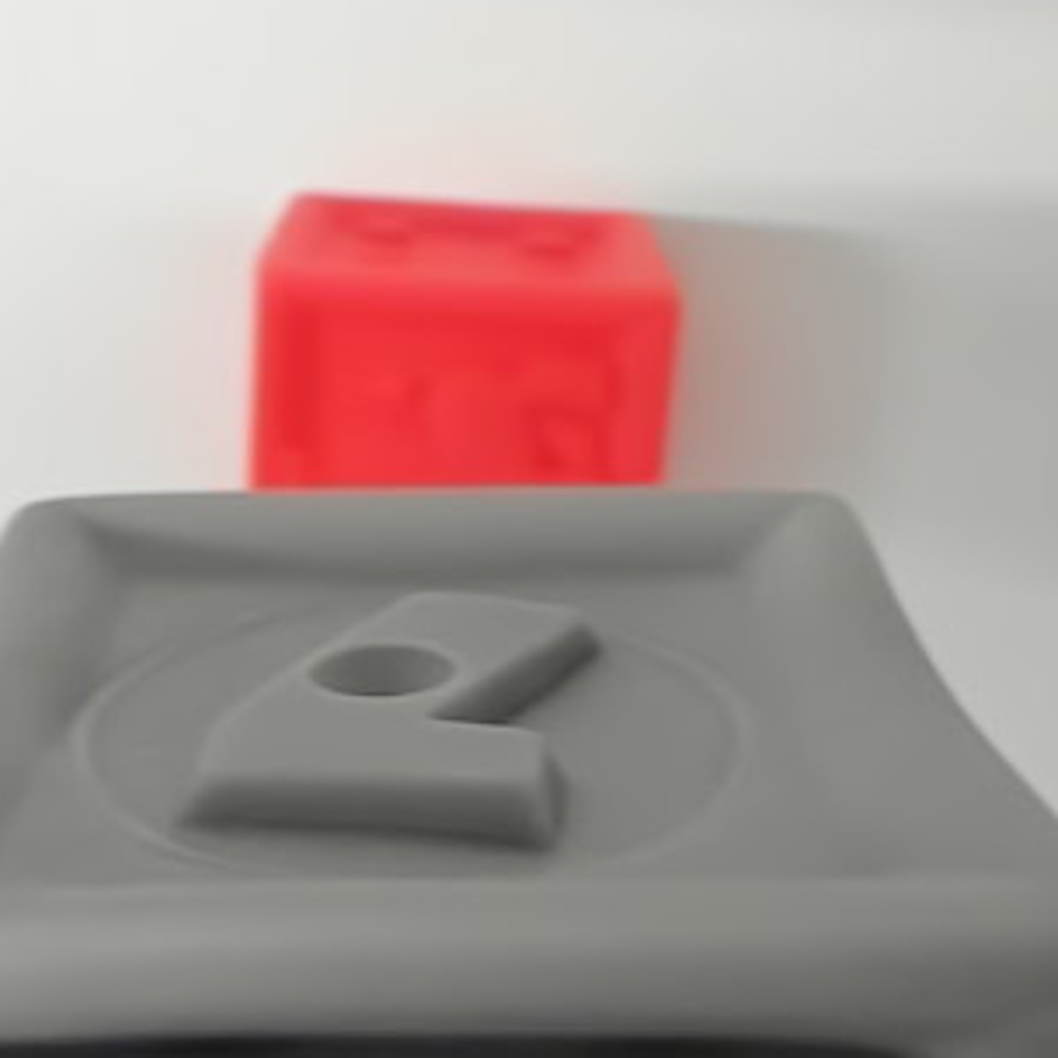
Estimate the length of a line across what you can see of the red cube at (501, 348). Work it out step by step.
Physical size ~ 5.3 cm
Opposite edges: (260, 339), (674, 355)
Apparent size = sqrt((674 - 260)**2 + (355 - 339)**2) = 414 px
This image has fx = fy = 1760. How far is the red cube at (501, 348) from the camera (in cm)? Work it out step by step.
Distance from the camera = focal length * physical size / apparent size = 1760 * 5.3 / 414 = 22.5 cm
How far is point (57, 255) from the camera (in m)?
0.27
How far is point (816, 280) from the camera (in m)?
0.28
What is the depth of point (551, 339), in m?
0.22
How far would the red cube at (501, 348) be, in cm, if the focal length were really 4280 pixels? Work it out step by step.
Distance from the camera = focal length * physical size / apparent size = 4280 * 5.3 / 414 = 54.8 cm
